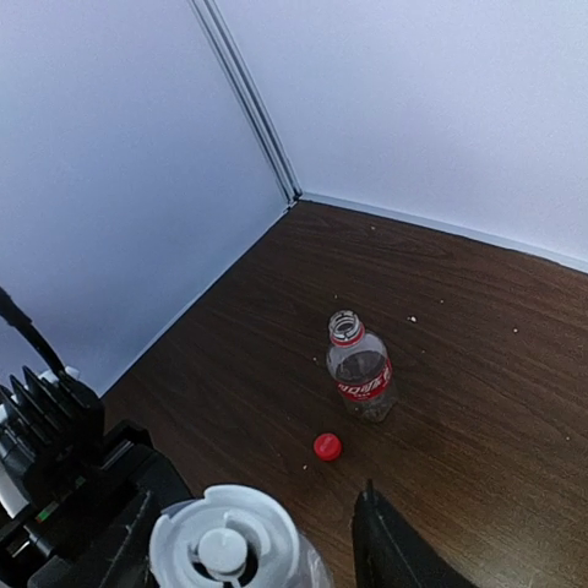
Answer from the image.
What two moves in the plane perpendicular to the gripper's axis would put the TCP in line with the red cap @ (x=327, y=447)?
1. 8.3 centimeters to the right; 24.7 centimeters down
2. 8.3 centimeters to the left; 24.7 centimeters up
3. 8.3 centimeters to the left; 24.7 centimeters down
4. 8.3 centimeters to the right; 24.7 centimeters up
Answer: 1.
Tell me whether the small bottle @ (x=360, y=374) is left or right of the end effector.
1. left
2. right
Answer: 2.
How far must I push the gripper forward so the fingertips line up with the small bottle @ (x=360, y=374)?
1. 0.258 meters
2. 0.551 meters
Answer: 1.
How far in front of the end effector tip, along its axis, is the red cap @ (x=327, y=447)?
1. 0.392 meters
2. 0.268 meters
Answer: 2.
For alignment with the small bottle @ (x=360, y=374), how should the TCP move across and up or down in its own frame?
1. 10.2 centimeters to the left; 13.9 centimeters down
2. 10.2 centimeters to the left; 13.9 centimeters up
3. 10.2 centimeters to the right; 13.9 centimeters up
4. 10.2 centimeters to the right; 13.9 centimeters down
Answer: 4.
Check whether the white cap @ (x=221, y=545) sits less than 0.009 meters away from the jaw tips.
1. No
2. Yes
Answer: 1.
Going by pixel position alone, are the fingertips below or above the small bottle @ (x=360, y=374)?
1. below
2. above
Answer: 1.
